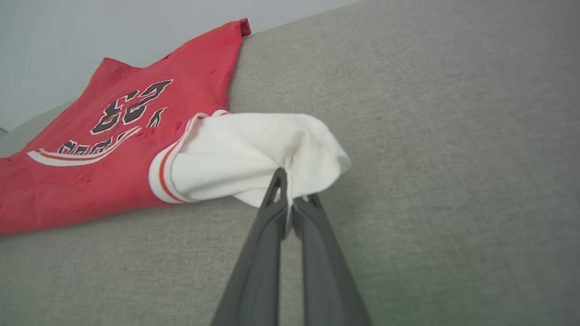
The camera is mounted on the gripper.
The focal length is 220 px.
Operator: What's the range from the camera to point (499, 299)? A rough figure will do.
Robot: Approximately 9 centimeters.
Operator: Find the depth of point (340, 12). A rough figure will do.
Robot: Approximately 29 centimeters.
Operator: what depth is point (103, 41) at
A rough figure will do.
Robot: Approximately 50 centimeters.
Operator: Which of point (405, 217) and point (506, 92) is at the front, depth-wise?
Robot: Point (405, 217).
